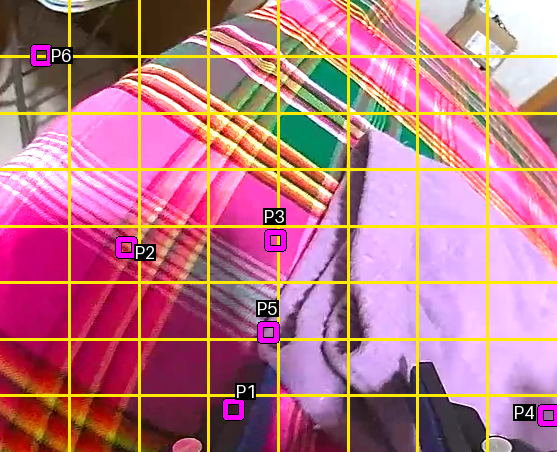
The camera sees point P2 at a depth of 127 millimeters.
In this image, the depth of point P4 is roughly 172 millimeters.
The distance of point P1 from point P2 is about 67 millimeters.
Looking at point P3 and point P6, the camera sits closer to point P3.
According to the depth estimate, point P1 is 89 millimeters from the camera.
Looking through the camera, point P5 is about 135 millimeters away.
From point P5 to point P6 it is 1252 millimeters.
